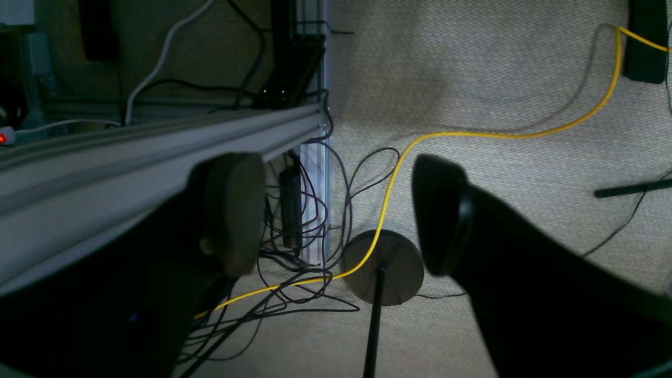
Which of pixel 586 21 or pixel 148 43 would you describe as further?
pixel 148 43

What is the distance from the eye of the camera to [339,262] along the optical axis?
0.76 meters

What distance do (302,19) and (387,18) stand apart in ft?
0.55

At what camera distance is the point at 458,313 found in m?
0.76

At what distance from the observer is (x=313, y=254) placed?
764 mm

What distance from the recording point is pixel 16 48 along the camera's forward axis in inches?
29.16

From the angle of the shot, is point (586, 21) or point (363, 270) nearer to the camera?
point (586, 21)

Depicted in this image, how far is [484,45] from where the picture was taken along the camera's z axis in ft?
1.81

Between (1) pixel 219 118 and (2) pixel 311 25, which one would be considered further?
(2) pixel 311 25

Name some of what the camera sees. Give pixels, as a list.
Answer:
- yellow cable [400, 162]

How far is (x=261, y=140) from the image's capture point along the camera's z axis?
0.38 metres

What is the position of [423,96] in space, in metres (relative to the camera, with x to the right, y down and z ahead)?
(0.182, -0.194, 0.604)

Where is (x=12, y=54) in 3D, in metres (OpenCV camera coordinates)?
(-0.859, -0.356, 0.741)

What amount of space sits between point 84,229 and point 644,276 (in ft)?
3.21

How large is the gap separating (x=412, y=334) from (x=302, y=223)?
1.480 ft

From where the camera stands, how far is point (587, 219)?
620mm

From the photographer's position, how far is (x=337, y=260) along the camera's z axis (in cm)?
76.7

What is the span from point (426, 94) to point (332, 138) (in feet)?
0.73
